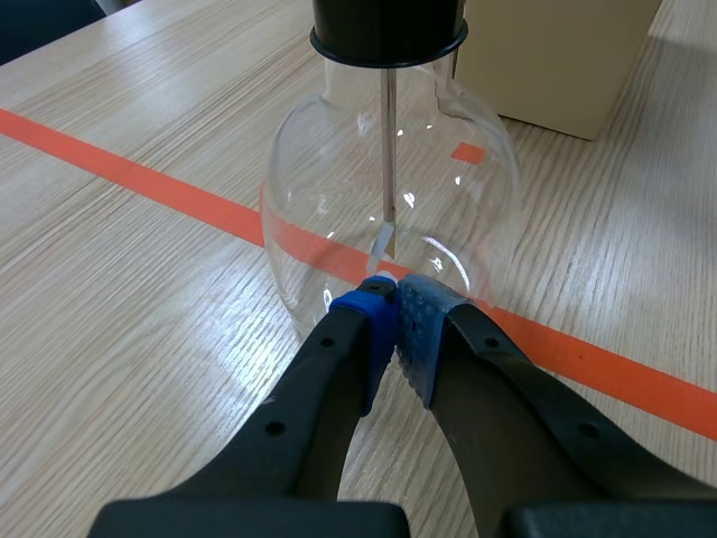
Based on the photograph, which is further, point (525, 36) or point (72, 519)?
point (525, 36)

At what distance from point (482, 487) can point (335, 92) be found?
3.94 inches

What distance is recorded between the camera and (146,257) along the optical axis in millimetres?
222

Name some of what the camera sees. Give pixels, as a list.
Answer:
- glass bulb (325,191)

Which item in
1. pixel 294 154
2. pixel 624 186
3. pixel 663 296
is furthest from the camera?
pixel 624 186

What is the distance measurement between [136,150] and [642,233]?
30.0 centimetres

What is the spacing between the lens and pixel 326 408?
0.075 m

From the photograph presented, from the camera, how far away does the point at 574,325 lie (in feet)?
0.621

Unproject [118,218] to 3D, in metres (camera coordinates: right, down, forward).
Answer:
(-0.135, -0.033, 0.242)

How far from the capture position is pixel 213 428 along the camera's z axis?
0.167 m

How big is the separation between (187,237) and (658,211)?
24.9cm

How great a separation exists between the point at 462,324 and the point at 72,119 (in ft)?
1.092

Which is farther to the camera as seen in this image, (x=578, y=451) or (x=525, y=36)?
(x=525, y=36)

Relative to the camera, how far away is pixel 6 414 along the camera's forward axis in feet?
0.568

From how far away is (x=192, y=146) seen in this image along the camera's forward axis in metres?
0.281

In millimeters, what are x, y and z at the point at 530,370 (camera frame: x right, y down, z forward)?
(31, 17, 81)

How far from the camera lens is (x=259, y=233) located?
230mm

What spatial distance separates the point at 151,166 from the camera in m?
0.269
